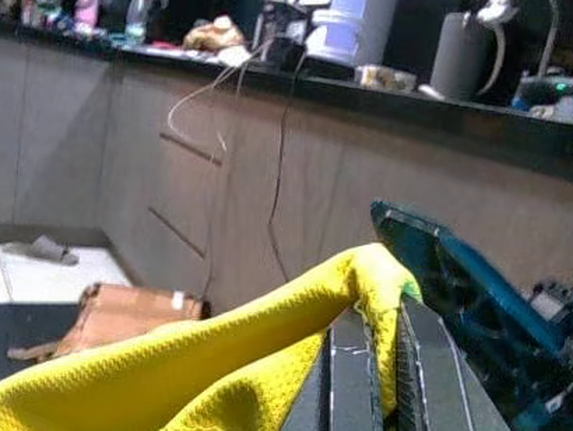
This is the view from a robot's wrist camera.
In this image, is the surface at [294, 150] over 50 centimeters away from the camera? Yep
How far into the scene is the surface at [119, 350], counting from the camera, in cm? Roughly 12.4 centimeters from the viewpoint.
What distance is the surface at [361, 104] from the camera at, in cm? I'd estimate 99.3 centimeters.
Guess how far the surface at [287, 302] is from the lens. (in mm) Somewhere near 110 millimeters.
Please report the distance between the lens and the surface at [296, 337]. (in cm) Approximately 11.0 centimeters.
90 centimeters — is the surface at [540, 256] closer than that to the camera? Yep
